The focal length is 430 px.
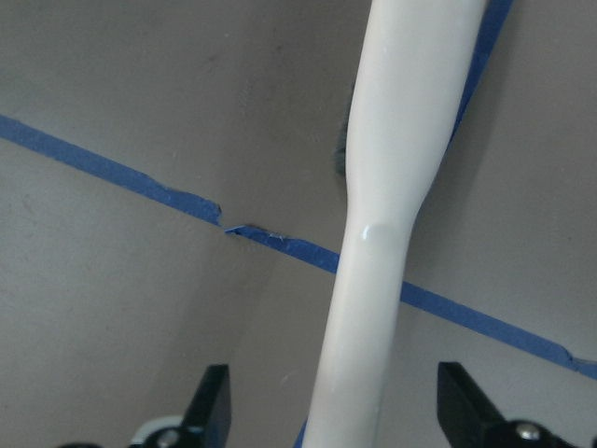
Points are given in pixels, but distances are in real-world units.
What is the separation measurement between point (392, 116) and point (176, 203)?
111 mm

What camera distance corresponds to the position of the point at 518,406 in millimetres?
223

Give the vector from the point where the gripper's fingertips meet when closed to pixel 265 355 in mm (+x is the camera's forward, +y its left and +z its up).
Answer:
(57, 29, -7)

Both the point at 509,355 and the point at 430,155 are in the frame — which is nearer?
the point at 430,155

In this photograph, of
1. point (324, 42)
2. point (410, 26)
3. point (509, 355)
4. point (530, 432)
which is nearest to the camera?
point (530, 432)

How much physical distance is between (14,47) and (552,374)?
305 mm

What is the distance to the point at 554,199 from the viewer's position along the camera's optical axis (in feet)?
0.689

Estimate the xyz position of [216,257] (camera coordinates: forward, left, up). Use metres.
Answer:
(0.210, 0.040, -0.015)

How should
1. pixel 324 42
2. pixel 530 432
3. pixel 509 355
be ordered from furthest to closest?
pixel 509 355, pixel 324 42, pixel 530 432

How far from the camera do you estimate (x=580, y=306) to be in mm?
217

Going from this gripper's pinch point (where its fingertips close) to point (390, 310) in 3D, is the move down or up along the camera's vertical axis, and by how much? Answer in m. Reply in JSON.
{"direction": "up", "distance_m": 0.029}

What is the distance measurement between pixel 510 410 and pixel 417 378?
0.172ft

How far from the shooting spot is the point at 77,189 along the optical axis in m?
0.205

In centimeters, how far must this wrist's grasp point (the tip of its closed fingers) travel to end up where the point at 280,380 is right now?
6.6

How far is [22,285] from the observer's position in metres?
0.210

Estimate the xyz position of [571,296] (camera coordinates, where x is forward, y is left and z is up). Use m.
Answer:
(0.216, -0.136, -0.035)

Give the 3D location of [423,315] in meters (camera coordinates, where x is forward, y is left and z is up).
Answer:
(0.216, -0.062, -0.045)

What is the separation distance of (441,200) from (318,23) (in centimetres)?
10.1

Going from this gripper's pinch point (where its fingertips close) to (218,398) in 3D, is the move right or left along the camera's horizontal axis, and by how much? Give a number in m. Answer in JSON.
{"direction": "left", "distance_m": 0.037}

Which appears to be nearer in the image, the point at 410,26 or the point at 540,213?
the point at 410,26

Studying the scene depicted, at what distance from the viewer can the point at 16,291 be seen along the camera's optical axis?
0.691ft

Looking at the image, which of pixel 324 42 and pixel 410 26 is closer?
pixel 410 26

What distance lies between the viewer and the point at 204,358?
21.7 cm

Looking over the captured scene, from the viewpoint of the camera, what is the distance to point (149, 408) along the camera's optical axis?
21.9 centimetres

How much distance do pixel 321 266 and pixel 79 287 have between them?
11.8 centimetres

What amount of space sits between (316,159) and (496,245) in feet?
0.322

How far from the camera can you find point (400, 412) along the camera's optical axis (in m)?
0.222
